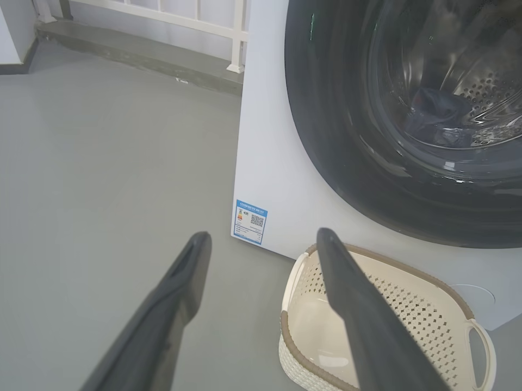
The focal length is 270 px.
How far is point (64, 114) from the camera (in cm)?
86.0
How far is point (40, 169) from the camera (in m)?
0.659
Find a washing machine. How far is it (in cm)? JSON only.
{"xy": [365, 69], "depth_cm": 32.7}
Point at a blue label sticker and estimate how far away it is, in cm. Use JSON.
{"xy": [251, 216], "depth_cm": 53.5}
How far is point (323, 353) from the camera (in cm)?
44.0
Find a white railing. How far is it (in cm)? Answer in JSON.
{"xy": [234, 33], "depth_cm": 100.1}
